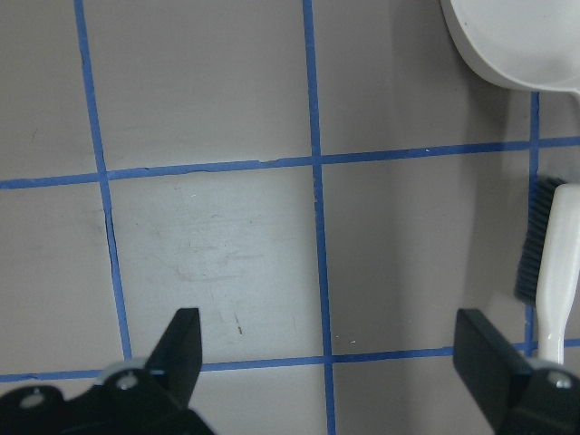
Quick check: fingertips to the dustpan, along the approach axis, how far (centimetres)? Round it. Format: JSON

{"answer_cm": 33}

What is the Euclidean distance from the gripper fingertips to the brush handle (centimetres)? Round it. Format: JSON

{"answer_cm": 37}

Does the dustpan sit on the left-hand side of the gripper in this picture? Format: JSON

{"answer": false}

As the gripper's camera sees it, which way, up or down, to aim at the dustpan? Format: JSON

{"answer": "up"}

